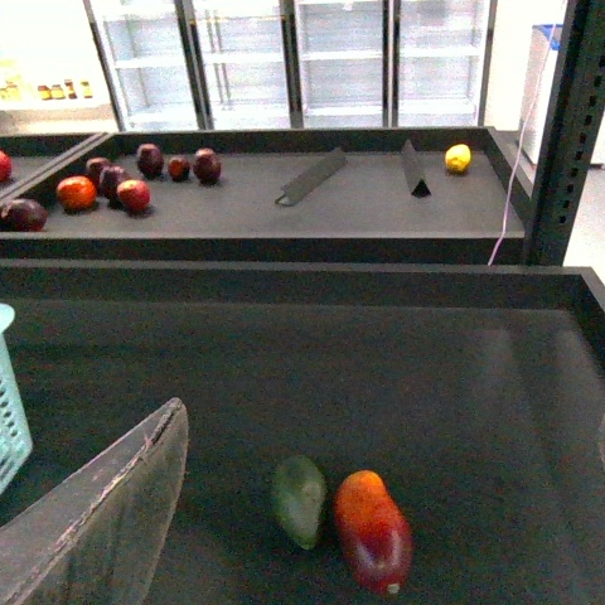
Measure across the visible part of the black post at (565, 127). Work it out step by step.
Real size ≈ 7.2 cm
Endpoints: (546, 122), (597, 136)
Apparent size = √((597 - 546)² + (136 - 122)²) = 53 px
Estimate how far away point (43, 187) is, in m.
1.229
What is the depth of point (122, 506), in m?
0.075
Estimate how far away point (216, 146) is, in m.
1.539
